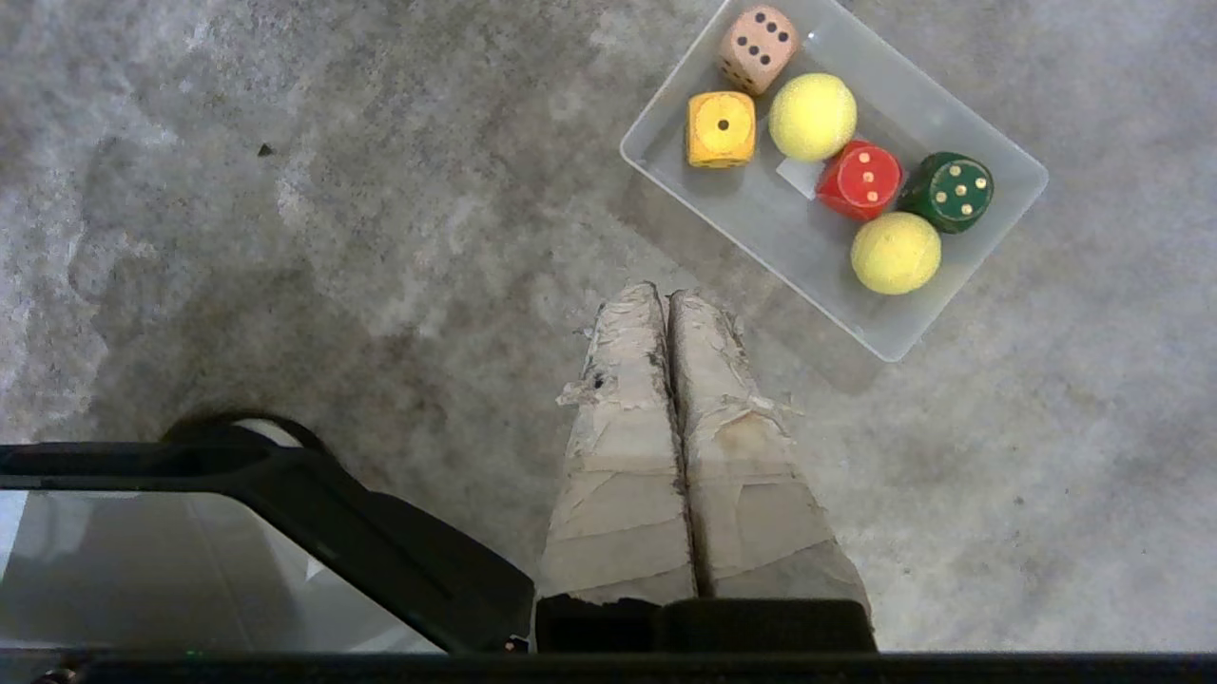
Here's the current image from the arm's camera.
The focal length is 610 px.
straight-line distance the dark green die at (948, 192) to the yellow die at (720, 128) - 7 in
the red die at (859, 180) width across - 2 in
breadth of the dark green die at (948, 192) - 2 in
